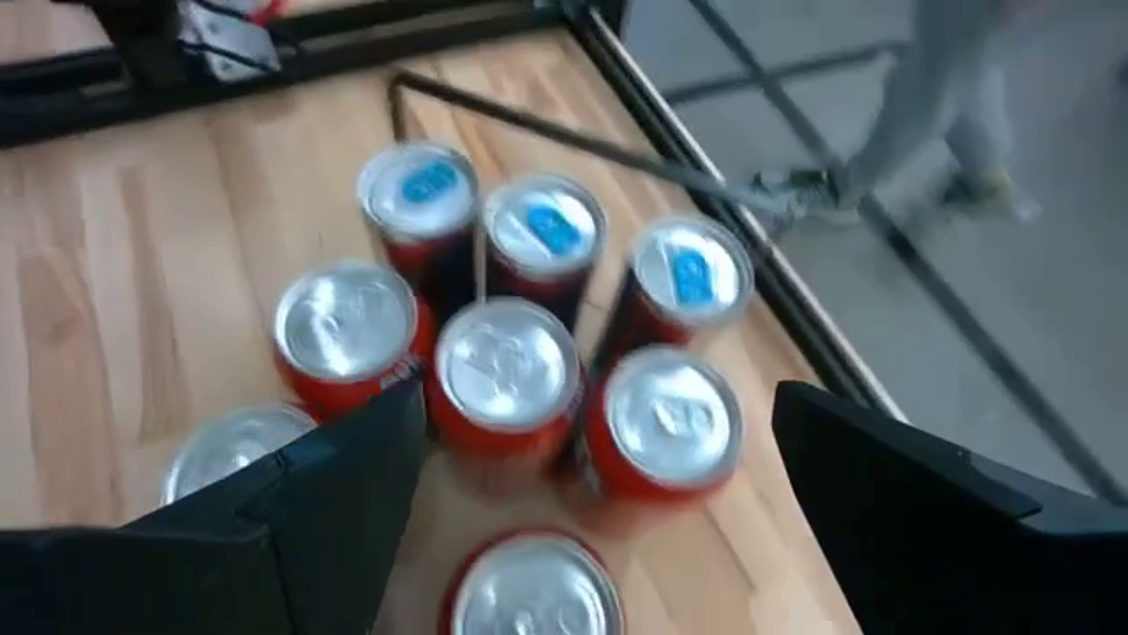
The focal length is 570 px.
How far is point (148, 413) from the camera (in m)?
0.360
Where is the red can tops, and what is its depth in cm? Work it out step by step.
Position in the image: (508, 369)
Edge pixels: (481, 454), (532, 302)
Size in the image = √((532 − 481)² + (454 − 302)²) = 160 px
Actual size ≈ 6.4 cm
Depth = focal length × actual size / size in the image = 570 × 6.4 / 160 = 22.8 cm
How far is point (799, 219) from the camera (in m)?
1.635
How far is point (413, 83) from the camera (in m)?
0.528
